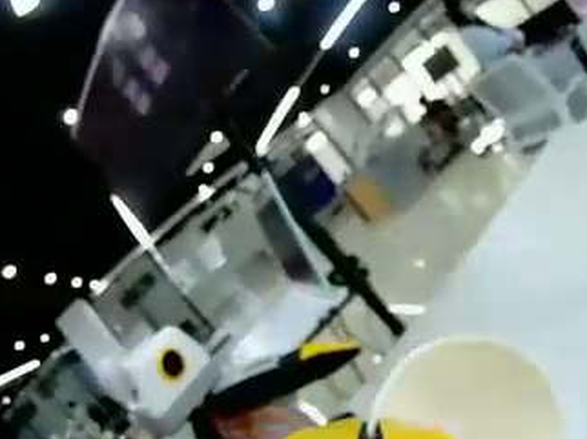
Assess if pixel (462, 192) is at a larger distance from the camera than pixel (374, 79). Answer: No
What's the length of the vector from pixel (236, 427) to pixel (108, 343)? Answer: Roughly 6.36 m
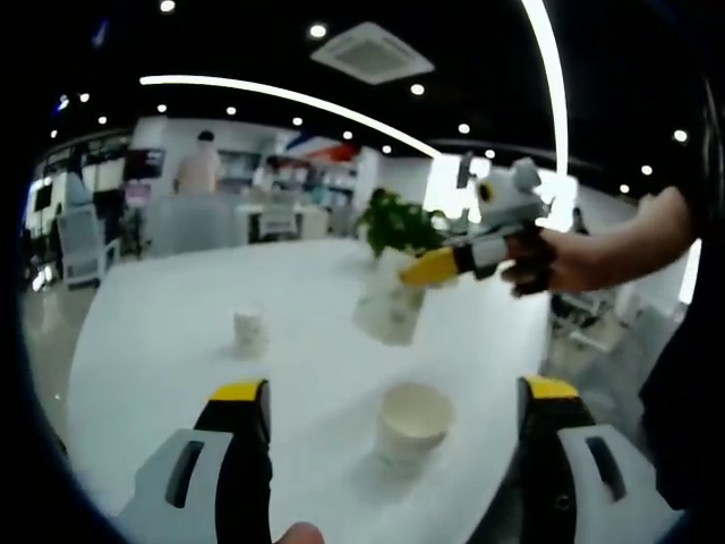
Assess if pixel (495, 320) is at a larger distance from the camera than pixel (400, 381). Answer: Yes
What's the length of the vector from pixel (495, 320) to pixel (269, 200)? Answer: Roughly 3.44 m
